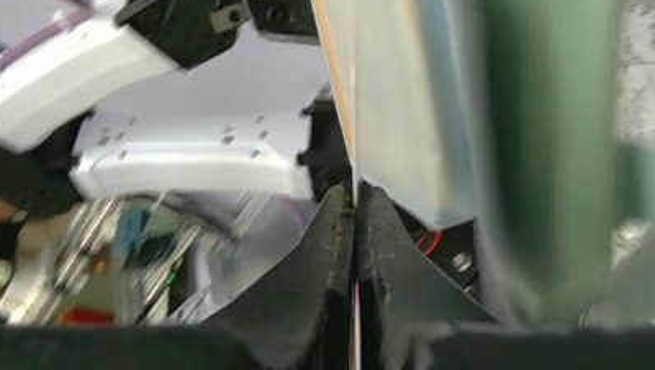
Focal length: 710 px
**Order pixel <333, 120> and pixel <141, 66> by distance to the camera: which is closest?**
pixel <141, 66>

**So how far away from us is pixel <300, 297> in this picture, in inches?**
3.6 in

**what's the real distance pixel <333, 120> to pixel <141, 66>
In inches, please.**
6.7 in

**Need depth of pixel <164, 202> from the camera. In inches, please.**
36.8 in

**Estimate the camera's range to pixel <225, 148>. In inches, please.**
22.7 in

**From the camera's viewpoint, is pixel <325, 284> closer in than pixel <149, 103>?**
yes

